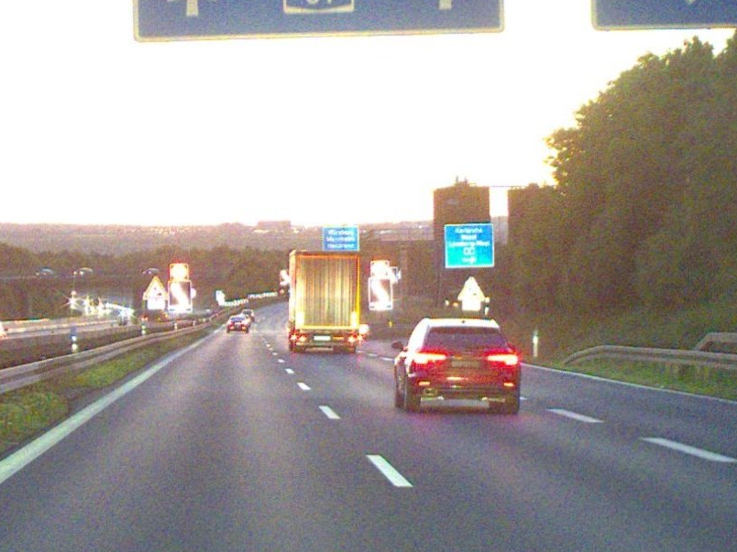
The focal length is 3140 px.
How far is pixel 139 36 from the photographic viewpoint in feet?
153

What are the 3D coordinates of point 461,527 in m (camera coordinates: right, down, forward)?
(0.67, 1.79, 22.53)

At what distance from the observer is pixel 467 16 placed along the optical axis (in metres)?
46.6

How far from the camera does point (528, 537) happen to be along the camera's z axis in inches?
846

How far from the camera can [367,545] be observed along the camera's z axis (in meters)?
20.9

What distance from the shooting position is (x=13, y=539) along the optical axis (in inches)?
821

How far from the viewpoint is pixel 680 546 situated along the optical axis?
20.6 m

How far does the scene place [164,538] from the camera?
69.5 ft

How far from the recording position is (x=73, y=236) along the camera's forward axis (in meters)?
42.7

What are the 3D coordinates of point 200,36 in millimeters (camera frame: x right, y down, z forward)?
(-2491, -3525, 46537)

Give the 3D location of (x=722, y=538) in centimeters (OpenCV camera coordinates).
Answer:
(243, 179, 2160)

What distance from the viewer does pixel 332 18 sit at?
46.6m
